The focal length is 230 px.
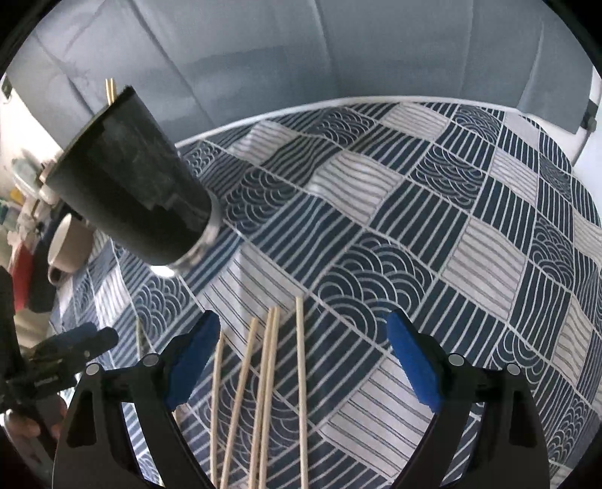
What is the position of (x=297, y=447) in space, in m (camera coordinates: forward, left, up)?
(0.122, 0.002, -0.143)

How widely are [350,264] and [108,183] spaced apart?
193 mm

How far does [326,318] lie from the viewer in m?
0.16

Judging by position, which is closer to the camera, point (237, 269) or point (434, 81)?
point (237, 269)

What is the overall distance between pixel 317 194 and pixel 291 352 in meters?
0.14

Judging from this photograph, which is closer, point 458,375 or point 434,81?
point 458,375

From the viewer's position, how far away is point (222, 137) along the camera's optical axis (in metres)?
0.31

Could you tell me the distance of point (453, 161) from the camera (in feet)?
0.66

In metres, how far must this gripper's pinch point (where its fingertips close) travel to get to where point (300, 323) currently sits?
0.04

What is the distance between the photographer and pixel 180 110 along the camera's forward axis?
11.03 inches

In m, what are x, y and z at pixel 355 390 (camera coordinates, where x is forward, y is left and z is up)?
(0.135, -0.038, -0.096)

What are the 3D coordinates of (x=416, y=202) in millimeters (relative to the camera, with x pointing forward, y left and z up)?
(190, -106, 44)

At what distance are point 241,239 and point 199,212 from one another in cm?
4.9

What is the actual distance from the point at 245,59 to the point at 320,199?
0.22 metres

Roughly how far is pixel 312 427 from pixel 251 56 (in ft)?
1.28

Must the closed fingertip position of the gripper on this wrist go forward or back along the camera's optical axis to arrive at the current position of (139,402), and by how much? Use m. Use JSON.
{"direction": "back", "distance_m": 0.083}

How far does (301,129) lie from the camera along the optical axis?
275 mm

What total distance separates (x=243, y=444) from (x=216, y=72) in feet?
1.35

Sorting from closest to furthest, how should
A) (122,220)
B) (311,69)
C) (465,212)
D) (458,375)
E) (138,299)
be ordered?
(458,375), (122,220), (465,212), (138,299), (311,69)

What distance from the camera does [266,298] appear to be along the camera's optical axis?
0.597 ft

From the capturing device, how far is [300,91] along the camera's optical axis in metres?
0.27

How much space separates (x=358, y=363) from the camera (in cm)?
14.4

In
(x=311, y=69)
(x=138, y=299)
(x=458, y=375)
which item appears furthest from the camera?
(x=311, y=69)

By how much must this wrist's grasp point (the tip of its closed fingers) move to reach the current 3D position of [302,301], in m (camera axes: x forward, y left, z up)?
(0.045, -0.001, -0.002)

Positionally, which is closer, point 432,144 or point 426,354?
point 426,354

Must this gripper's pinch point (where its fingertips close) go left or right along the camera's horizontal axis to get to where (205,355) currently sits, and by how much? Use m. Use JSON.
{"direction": "left", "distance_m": 0.044}

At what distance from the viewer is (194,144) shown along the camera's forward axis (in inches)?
12.92
